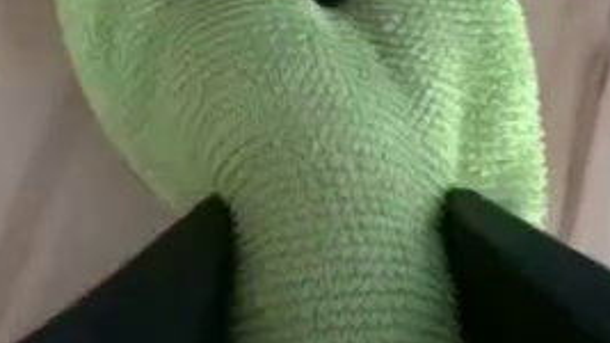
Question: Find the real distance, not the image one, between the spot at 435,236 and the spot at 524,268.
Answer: 1.5 centimetres.

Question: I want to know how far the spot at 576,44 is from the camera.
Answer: 12.1 centimetres.

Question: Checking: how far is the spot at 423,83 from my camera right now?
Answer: 9.9 centimetres.

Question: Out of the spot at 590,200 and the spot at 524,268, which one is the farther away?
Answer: The spot at 590,200.

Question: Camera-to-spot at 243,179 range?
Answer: 9.3 centimetres.

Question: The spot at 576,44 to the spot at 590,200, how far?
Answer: 2.6 centimetres.

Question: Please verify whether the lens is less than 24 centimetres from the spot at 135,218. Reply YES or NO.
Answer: YES.

